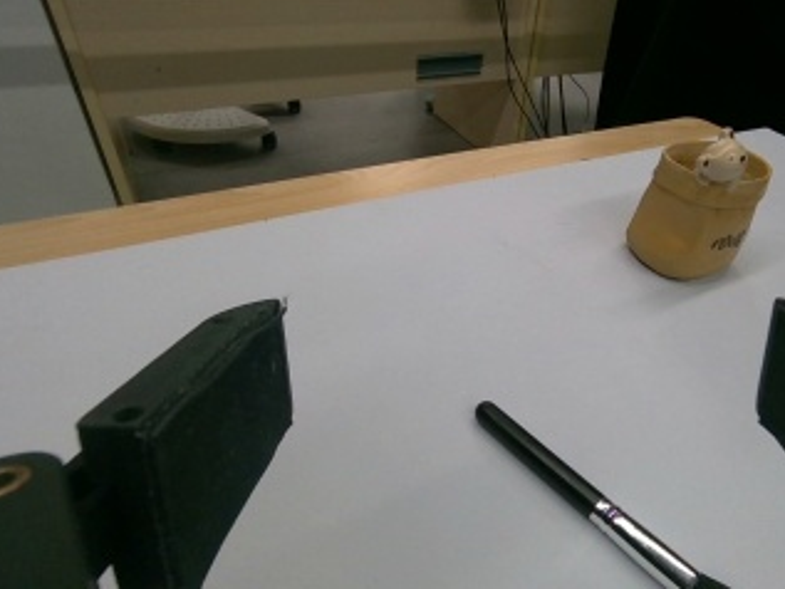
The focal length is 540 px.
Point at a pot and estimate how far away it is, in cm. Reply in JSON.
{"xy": [692, 223], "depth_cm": 35.7}
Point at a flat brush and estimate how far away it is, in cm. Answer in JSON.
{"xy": [563, 478], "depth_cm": 23.9}
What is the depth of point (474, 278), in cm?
36.5
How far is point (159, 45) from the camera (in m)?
1.19
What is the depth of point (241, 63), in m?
1.30
